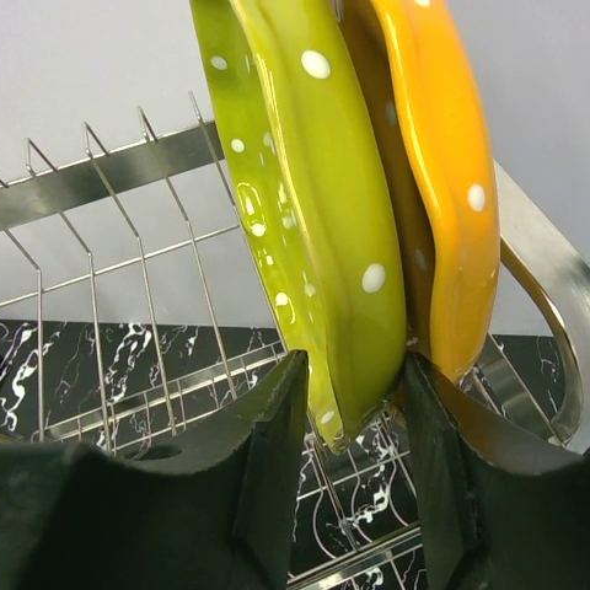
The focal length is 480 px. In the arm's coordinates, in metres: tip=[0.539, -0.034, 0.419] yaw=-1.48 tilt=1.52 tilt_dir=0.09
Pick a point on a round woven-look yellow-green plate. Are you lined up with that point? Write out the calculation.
Round woven-look yellow-green plate: at (290, 113)
Where the gripper would land if lowered vertically: (354, 362)
Error right in the image ~ -0.006 m
Error up in the image ~ 0.010 m
Image right, in the arm's axes = (cos(yaw), sin(yaw)) = (cos(-1.48), sin(-1.48)) = (0.091, -0.996)
Image up, in the arm's axes = (-sin(yaw), cos(yaw)) = (0.996, 0.091)
Move = error right * image right + error up * image up = -0.006 * (0.091, -0.996) + 0.010 * (0.996, 0.091) = (0.009, 0.007) m
Target = tip + move = (0.539, -0.034) + (0.009, 0.007) = (0.548, -0.027) m
Length of the move = sqrt(0.009**2 + 0.007**2) = 0.011 m
Lined up (within 0.02 m)? 0.011 < 0.02, so yes
